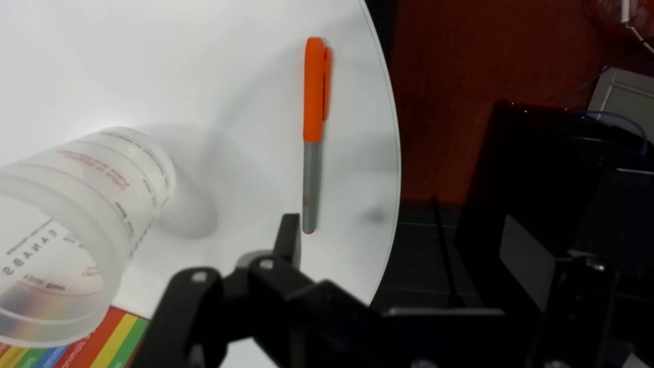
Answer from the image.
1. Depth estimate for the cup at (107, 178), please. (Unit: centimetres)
about 19.5 cm
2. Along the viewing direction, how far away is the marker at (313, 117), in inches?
about 9.6 in
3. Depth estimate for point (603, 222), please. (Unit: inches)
about 24.6 in
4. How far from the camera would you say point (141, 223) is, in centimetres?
about 21.0 cm
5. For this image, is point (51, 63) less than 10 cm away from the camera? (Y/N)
N
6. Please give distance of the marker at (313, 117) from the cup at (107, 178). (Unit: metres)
about 0.123 m
